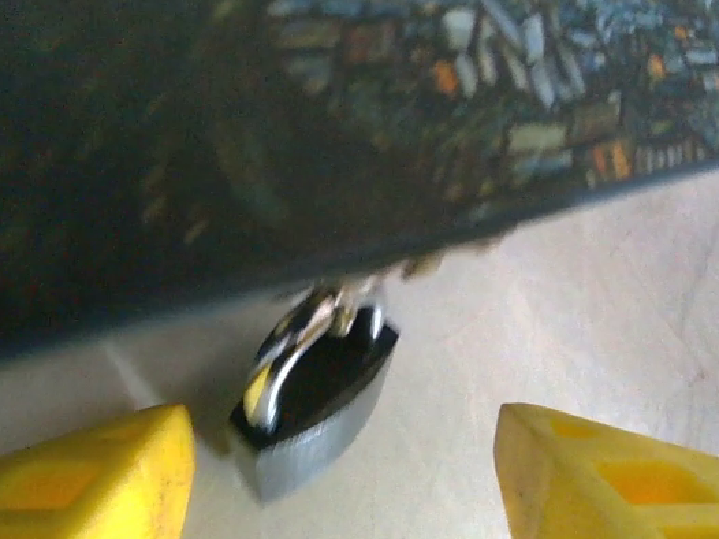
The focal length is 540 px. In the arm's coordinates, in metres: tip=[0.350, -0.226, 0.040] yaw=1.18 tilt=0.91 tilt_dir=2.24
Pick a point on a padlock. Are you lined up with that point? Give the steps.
Padlock: at (313, 401)
Going straight down, the gripper lands at: (344, 434)
Gap right in the image: about -0.012 m
Gap up in the image: about 0.005 m
Image right, in the arm's axes = (cos(yaw), sin(yaw)) = (cos(1.18), sin(1.18)) = (0.381, 0.925)
Image up, in the arm's axes = (-sin(yaw), cos(yaw)) = (-0.925, 0.381)
Move = gap right * image right + gap up * image up = -0.012 * (0.381, 0.925) + 0.005 * (-0.925, 0.381) = (-0.009, -0.009) m
Goal = tip + move = (0.350, -0.226) + (-0.009, -0.009) = (0.341, -0.235) m
Distance to move = sqrt((-0.009)^2 + (-0.009)^2) = 0.013 m
Lined up (within 0.02 m)? 0.013 < 0.02, so yes
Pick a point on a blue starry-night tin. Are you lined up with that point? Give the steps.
Blue starry-night tin: at (361, 66)
Going straight down, the gripper lands at: (344, 434)
Gap right in the image: about -0.033 m, after correcting for the viewing angle (in raw pixels, the point is right of the landing spot)
Gap up in the image: about 0.028 m
Image right, in the arm's axes = (cos(yaw), sin(yaw)) = (cos(1.18), sin(1.18)) = (0.381, 0.925)
Image up, in the arm's axes = (-sin(yaw), cos(yaw)) = (-0.925, 0.381)
Move = gap right * image right + gap up * image up = -0.033 * (0.381, 0.925) + 0.028 * (-0.925, 0.381) = (-0.038, -0.020) m
Goal = tip + move = (0.350, -0.226) + (-0.038, -0.020) = (0.312, -0.246) m
Distance to move = sqrt((-0.038)^2 + (-0.020)^2) = 0.043 m
Lined up (within 0.02 m)? 0.043 >= 0.02, so no
